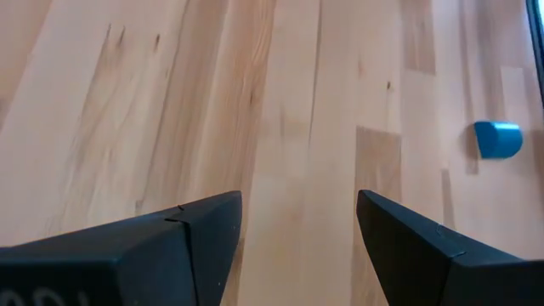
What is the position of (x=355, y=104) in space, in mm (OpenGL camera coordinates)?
(75, 48, -256)

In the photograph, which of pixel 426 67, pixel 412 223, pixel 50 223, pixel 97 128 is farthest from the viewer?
pixel 426 67

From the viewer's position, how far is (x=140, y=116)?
0.208 meters

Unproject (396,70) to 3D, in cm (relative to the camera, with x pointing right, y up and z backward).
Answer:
(12.3, 8.7, -27.6)

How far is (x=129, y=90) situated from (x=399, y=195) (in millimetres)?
241

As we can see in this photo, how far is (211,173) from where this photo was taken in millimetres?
211

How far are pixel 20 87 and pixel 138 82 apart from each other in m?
0.078

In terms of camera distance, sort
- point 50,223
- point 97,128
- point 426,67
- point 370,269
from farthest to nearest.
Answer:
1. point 426,67
2. point 370,269
3. point 97,128
4. point 50,223

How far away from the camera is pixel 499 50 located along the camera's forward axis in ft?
1.043

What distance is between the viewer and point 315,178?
0.229 m

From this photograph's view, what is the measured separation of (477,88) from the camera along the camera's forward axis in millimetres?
296

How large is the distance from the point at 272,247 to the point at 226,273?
126mm

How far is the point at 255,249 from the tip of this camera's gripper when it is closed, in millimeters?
111

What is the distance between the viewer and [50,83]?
0.653 feet

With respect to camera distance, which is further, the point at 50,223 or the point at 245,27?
the point at 245,27

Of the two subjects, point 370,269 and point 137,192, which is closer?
point 137,192

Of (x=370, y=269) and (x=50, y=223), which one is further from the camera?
(x=370, y=269)

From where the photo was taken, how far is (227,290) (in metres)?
0.194

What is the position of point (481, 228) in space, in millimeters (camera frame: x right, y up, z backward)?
(194, -68, -255)

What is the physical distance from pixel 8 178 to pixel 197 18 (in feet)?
0.600

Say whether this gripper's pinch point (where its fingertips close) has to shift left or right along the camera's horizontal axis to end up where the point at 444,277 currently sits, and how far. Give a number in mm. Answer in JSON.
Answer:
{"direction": "right", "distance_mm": 27}

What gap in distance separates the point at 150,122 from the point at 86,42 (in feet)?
0.267

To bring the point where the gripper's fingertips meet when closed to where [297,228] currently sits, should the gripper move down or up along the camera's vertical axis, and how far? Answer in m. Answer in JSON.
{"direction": "down", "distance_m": 0.038}

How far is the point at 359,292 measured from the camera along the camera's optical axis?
215mm

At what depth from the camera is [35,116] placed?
0.192m

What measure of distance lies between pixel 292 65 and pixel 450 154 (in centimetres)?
17.5

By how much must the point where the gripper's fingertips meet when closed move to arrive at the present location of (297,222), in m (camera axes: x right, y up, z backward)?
(0.008, -0.033, -0.108)
